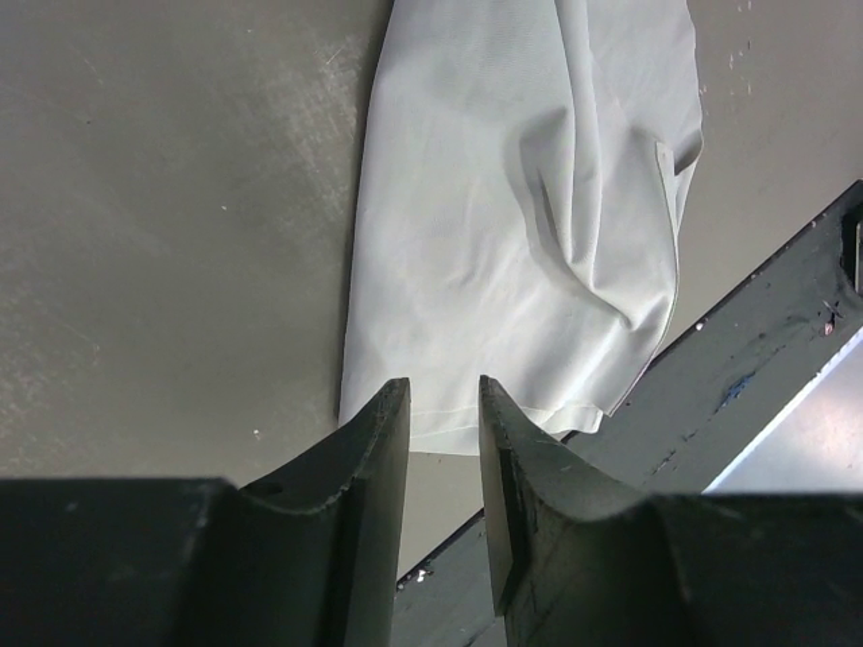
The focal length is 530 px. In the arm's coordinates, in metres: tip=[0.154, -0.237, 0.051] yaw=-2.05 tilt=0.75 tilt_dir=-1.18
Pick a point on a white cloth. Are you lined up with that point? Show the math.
White cloth: pixel (534, 135)
Spot straight below the gripper: (382, 347)
Gap right in the picture ≈ 0.061 m
Gap up in the picture ≈ 0.070 m
Picture right, in the arm's axes = (cos(yaw), sin(yaw)) = (cos(-2.05), sin(-2.05)) = (-0.461, -0.887)
Picture up, in the arm's axes = (-sin(yaw), cos(yaw)) = (0.887, -0.461)
Move = gap right × picture right + gap up × picture up = 0.061 × (-0.461, -0.887) + 0.070 × (0.887, -0.461) = (0.034, -0.086) m
New position = tip + move = (0.154, -0.237) + (0.034, -0.086) = (0.188, -0.323) m
Distance to move = √(0.034² + (-0.086)²) = 0.092 m
Lined up (within 0.02 m)? 0.092 ≥ 0.02, so no
